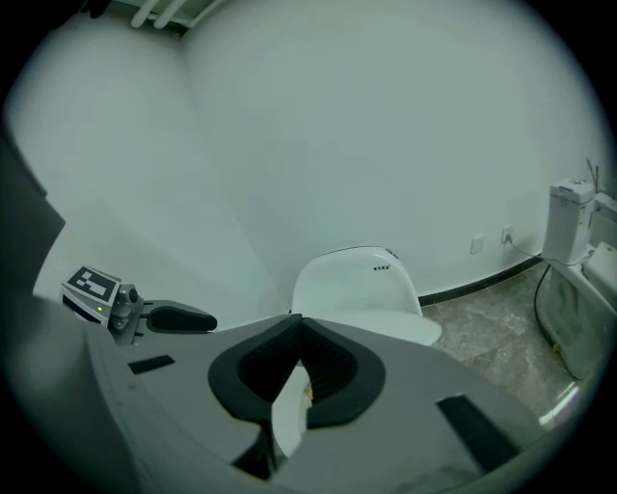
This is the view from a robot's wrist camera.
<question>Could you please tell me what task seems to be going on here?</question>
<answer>No clear task; the gripper appears empty.</answer>
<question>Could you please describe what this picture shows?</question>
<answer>A fisheye view from a gripper-mounted camera shows dark gripper fingers in front of a white chair in the corner of a pale-walled room, with another gripper at the left and some white items at the right.</answer>
<question>Distance, the wall near (387, 124) to the spot at pixel (181, 168), in centimeters? Digits only.</question>
<answer>93.5</answer>
<question>Report the depth value at the spot at pixel (181, 168). Measure in centimeters. Digits only.</question>
<answer>52.5</answer>
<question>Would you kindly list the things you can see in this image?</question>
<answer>I can see gripper fingers, another gripper device with a black-and-white marker, a white chair, pale walls, wall sockets, a cable, a grey tiled floor and some white items on the right.</answer>
<question>Compute the depth of the wall near (387, 124) in camera coordinates. Measure in centimeters. Digits only.</question>
<answer>43.7</answer>
